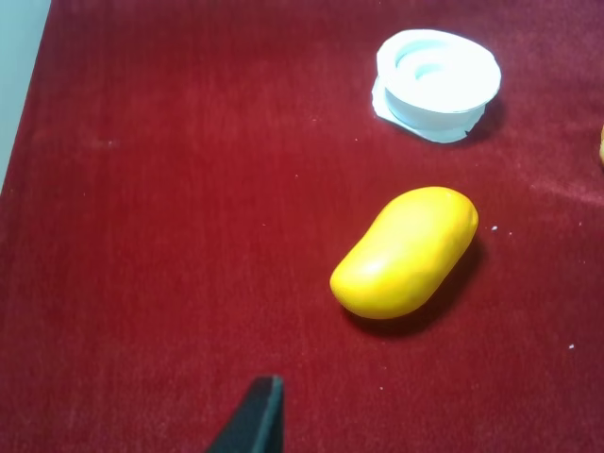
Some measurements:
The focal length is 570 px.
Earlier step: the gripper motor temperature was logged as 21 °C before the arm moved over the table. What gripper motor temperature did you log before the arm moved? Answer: 21 °C
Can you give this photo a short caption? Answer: A yellow mango-shaped object and a round white item rest on a dark red surface.
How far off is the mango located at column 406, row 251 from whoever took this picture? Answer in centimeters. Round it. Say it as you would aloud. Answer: thirty-two centimetres
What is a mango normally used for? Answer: Eating as a fruit
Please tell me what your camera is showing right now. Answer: I see a smooth yellow object that looks like a mango, with a round white item behind it, on a dark red cloth-like surface, and a blurry dark shape at the bottom edge.
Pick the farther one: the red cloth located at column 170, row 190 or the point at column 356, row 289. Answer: the red cloth located at column 170, row 190
